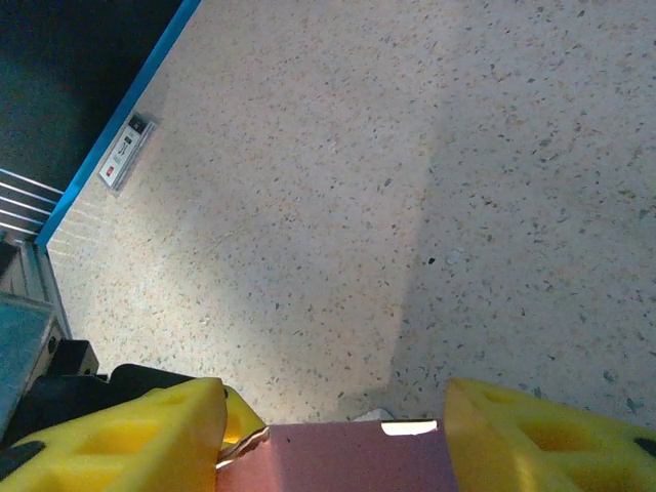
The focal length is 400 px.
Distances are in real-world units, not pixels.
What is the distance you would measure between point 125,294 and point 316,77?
258 millimetres

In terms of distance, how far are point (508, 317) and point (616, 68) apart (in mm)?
128

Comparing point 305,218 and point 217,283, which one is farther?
point 217,283

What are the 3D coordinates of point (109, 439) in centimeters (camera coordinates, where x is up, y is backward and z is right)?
(-3.4, -7.1, -3.9)

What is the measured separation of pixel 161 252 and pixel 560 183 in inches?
12.27

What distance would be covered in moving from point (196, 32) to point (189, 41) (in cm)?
1.3

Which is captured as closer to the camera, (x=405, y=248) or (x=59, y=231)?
(x=405, y=248)

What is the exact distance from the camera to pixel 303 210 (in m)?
0.274

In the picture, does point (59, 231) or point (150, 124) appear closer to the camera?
point (150, 124)

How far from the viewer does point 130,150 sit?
435 millimetres

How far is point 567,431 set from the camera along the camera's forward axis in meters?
0.070

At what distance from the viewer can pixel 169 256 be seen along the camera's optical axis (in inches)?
13.73

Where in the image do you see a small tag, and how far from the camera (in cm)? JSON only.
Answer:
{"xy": [126, 151], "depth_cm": 43.9}

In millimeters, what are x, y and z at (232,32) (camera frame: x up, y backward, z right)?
(225, -410, -100)

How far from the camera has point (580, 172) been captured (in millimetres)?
182

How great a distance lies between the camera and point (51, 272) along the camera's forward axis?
492 millimetres

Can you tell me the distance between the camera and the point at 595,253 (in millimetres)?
170

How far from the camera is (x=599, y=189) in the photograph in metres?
0.176
